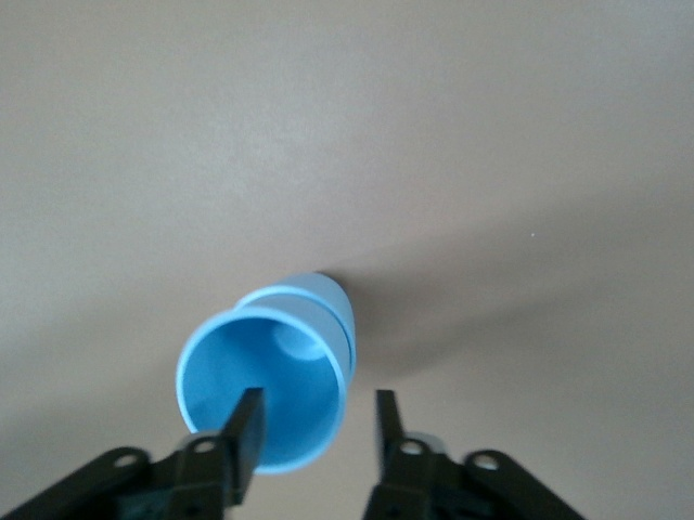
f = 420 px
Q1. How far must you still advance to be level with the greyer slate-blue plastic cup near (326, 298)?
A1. 0.098 metres.

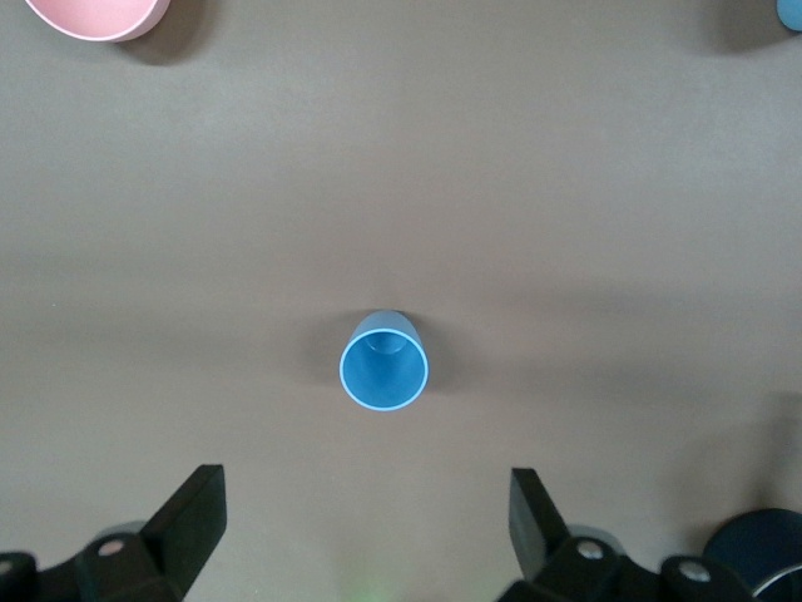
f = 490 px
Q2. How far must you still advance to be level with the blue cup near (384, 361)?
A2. 0.351 metres.

